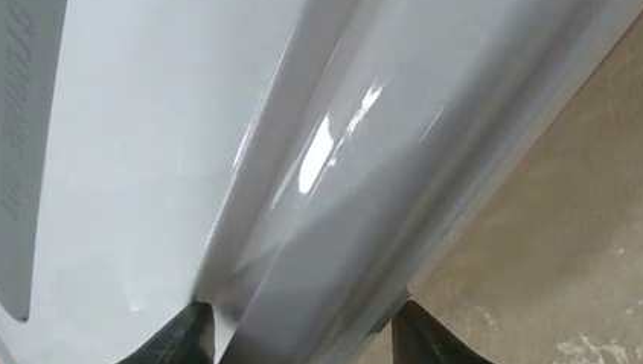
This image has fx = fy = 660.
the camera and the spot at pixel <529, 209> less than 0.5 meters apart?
yes
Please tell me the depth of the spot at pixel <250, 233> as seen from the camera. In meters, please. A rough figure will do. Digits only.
0.13
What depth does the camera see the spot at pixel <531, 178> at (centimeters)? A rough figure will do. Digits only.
26
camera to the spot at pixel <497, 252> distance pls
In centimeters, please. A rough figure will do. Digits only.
28
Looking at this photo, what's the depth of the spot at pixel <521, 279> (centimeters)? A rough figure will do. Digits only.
27
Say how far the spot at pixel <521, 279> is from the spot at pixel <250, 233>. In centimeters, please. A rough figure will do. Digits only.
17
